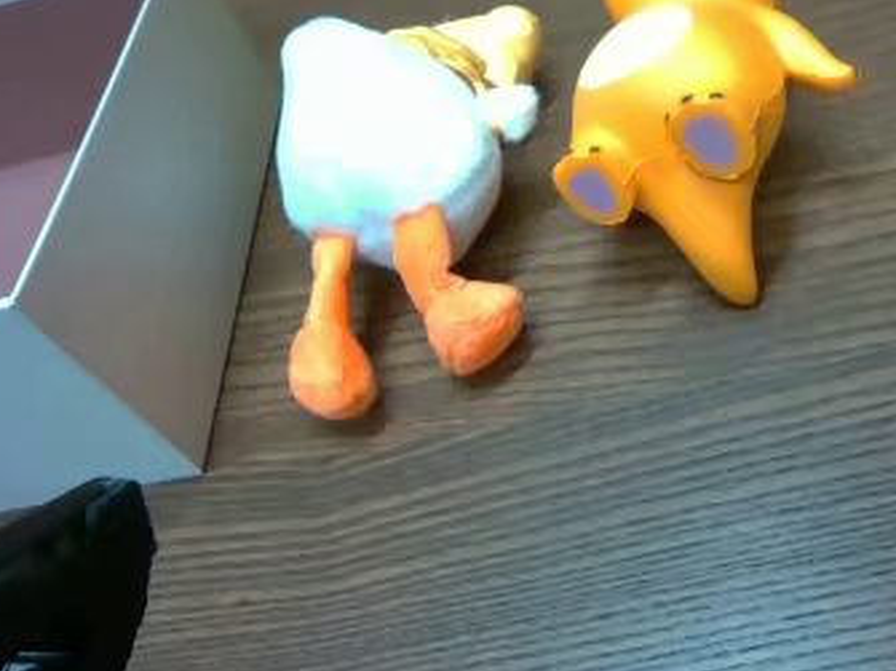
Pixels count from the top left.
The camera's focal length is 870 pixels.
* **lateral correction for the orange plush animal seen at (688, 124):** right
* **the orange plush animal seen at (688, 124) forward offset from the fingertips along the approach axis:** 15.5 cm
